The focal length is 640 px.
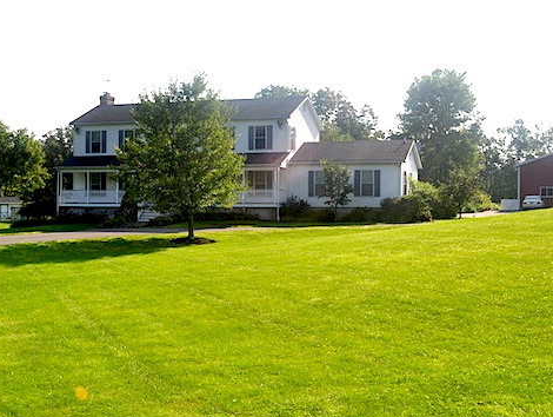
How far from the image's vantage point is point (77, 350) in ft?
31.5

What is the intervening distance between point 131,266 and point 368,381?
1269 centimetres

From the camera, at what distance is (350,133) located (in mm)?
78846

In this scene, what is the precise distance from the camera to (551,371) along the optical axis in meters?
7.67

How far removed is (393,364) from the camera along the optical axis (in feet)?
27.2

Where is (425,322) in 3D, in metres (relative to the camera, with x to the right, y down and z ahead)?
(2.33, 1.78, 10.13)

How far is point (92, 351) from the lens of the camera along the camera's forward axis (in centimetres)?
954

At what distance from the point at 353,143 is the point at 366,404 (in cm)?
3938

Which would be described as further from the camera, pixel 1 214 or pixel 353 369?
pixel 1 214

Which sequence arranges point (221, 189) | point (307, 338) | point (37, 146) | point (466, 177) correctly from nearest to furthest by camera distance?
1. point (307, 338)
2. point (221, 189)
3. point (466, 177)
4. point (37, 146)

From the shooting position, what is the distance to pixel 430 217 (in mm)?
37062

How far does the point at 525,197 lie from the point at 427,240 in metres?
39.6

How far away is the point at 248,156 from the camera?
1686 inches

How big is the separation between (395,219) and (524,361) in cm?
2982

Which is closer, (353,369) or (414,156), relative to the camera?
(353,369)

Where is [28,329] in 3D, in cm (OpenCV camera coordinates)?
(-440, 214, 1116)

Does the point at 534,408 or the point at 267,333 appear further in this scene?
the point at 267,333

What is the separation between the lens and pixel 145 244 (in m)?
26.2

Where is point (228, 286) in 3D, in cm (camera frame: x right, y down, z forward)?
(-107, 176, 1431)

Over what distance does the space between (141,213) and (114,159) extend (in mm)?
5927

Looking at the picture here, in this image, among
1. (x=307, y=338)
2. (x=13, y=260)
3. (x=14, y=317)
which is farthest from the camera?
(x=13, y=260)

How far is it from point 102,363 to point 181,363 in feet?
3.75

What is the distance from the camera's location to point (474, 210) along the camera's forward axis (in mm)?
51056
